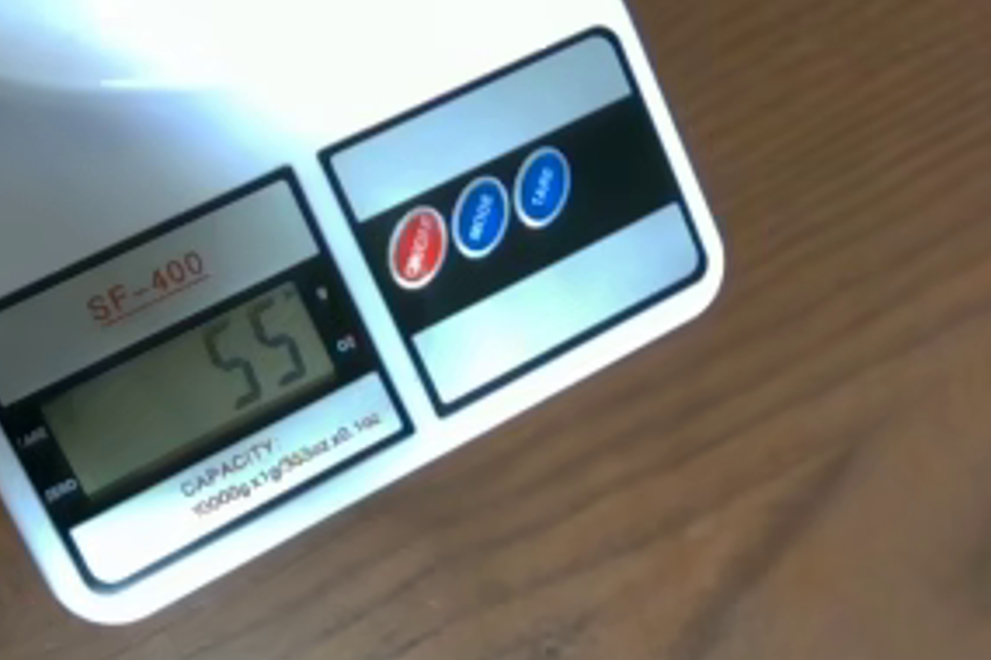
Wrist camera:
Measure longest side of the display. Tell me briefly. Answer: 5.1 cm end to end.
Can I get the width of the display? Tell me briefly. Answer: Looks like 1.9 cm.
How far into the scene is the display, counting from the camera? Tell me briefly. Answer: Depth: 20.6 cm.
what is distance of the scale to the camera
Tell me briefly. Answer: Depth: 20.8 cm.
